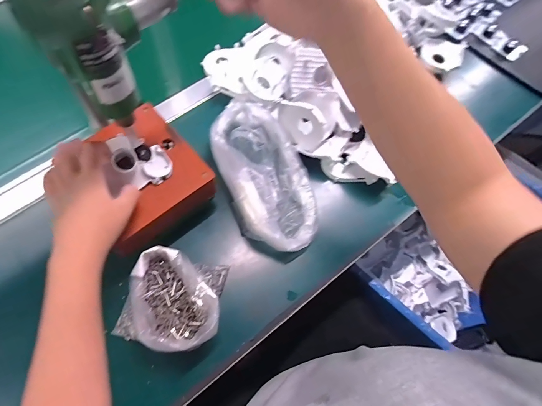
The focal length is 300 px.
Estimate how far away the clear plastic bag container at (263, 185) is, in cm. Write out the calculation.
Edges: (233, 99), (296, 251)
Actual size ≈ 23.7 cm
Size in pixels = sqrt((296 - 233)^2 + (251 - 99)^2) = 165 px
Distance from the camera = focal length * actual size / size in pixels = 300 * 23.7 / 165 = 43.1 cm
